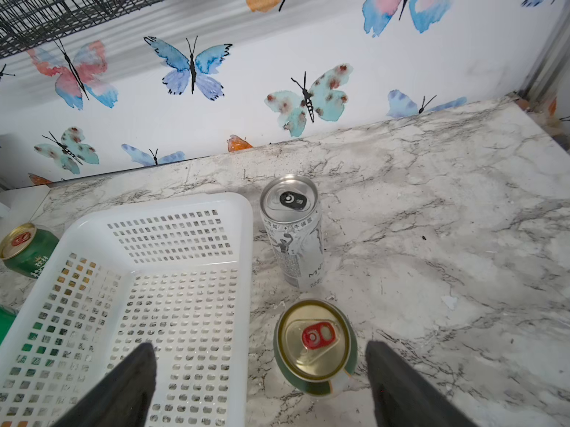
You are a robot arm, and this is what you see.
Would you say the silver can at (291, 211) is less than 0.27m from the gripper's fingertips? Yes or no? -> Yes.
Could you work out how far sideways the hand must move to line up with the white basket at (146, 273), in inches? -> 6.8in to the left, roughly.
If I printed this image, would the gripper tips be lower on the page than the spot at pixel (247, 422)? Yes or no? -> No.
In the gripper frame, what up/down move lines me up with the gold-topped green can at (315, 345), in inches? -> It's 2.8in down in the gripper's frame.
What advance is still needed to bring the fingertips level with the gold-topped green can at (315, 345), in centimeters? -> Estimated 6.1cm.
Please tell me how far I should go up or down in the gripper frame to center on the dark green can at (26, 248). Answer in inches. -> The gripper should go 3.5in down.
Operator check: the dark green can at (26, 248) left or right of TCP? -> Left, judging by the image.
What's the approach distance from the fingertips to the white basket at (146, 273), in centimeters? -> 24.5cm in the pointing direction.
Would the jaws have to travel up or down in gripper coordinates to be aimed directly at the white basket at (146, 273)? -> Go down.
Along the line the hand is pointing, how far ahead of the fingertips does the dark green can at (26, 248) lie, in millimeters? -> About 206mm, forward only.
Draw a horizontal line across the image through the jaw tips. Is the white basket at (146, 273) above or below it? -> The white basket at (146, 273) appears above the jaw tips in the image.
